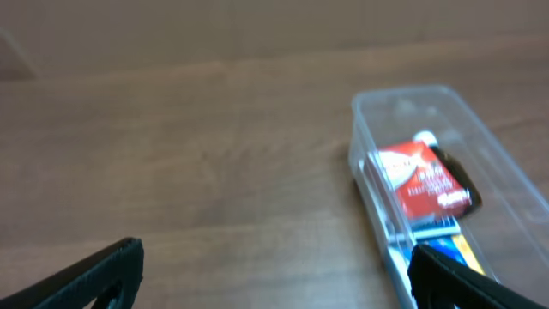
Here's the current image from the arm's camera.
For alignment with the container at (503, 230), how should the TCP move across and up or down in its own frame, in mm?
The alignment correction needed for the container at (503, 230) in the tool frame is 271 mm right and 152 mm down.
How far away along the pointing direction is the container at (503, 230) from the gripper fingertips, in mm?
For the fingertips to be even with the container at (503, 230), the arm must advance 185 mm.
